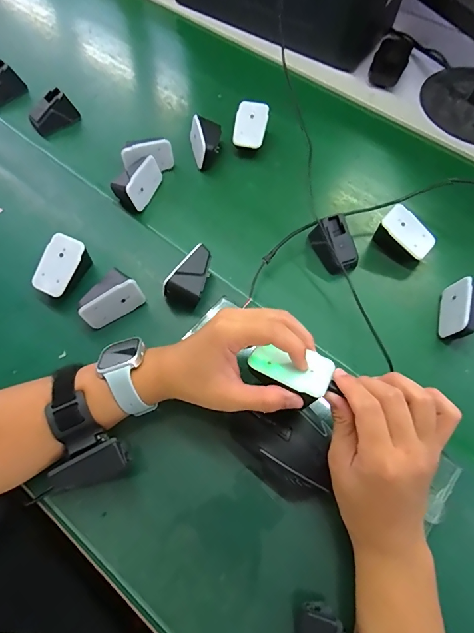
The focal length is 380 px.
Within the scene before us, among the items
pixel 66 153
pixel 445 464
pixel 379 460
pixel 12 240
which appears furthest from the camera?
pixel 66 153

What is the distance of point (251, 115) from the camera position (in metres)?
0.546

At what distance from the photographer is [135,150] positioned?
1.669ft

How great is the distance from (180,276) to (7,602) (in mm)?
401

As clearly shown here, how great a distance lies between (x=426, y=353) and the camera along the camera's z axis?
1.418ft

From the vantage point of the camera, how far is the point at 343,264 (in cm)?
46.4

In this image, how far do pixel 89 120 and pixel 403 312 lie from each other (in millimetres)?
554

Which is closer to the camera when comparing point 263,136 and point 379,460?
point 379,460

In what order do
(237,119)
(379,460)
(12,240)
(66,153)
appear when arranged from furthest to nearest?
(66,153)
(237,119)
(12,240)
(379,460)

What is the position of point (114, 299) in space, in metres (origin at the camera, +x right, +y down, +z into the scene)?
(-0.135, -0.019, 0.418)

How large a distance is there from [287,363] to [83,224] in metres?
0.343

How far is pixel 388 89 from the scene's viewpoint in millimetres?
621

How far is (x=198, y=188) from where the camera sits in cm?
54.4

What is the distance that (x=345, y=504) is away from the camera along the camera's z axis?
299 millimetres

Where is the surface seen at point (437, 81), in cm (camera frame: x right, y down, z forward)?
(32.9, -38.6, 62.7)

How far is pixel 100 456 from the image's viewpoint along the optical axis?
0.338 meters

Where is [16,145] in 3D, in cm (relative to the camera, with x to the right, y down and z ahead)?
(-32.4, -25.1, 55.9)

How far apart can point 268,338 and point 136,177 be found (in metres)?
0.306

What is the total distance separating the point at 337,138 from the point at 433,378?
1.311ft

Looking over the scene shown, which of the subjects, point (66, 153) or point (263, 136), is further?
point (66, 153)

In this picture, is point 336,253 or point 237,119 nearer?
point 336,253

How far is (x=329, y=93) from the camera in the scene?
0.583 meters

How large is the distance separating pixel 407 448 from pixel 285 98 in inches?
22.55
